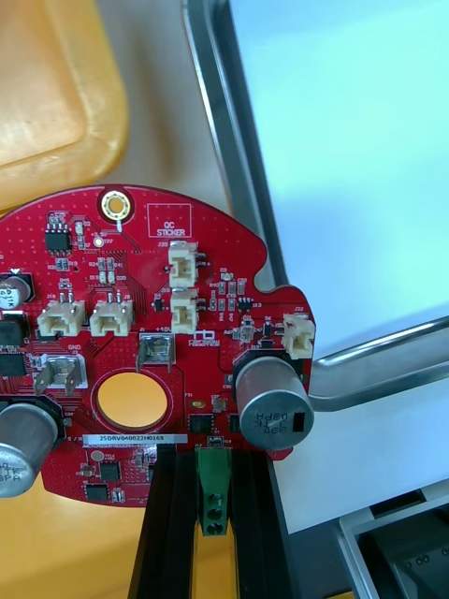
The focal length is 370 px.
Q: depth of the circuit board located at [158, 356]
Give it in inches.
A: The depth is 3.7 inches.
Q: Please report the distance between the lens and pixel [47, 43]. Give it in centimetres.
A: 17.7 centimetres from the camera.
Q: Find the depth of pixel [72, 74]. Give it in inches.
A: I'd estimate 5.0 inches.
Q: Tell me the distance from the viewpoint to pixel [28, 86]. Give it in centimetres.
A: I'd estimate 18.1 centimetres.
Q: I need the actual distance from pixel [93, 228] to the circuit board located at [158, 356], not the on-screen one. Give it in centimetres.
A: Around 3.5 centimetres, point to point.
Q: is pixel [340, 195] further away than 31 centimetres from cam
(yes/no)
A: No.
